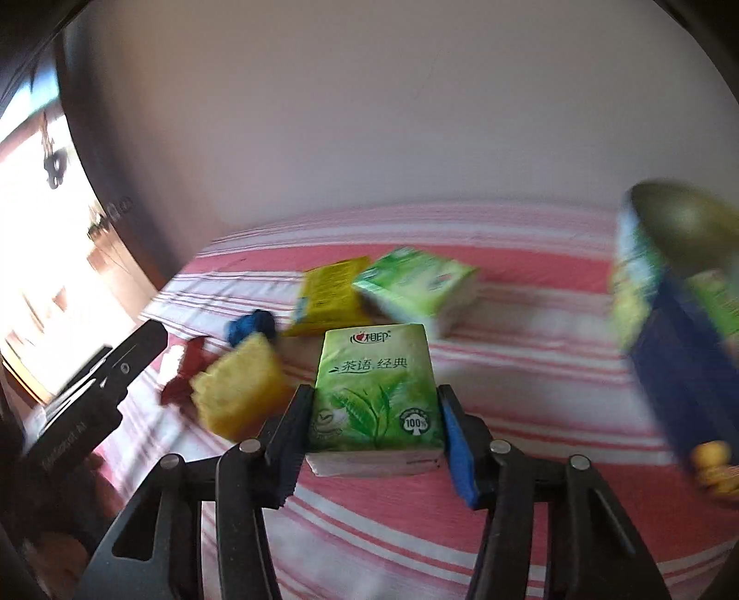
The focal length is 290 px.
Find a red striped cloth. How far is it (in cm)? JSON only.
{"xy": [532, 361], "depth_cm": 13.9}
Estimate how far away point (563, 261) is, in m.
0.183
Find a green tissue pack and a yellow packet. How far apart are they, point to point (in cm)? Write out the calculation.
Green tissue pack: at (375, 419), depth ~ 9.6 cm
Yellow packet: at (329, 303), depth ~ 20.2 cm
Difference in the image plane ~ 5.5 cm
Depth difference = 20.2 - 9.6 = 10.6 cm
Total distance = sqrt(difference in the image plane**2 + depth difference**2) = sqrt(5.5**2 + 10.6**2) = 11.9 cm
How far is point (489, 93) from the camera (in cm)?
19.8
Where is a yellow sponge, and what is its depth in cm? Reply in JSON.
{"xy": [245, 388], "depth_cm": 16.5}
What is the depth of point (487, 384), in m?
0.140
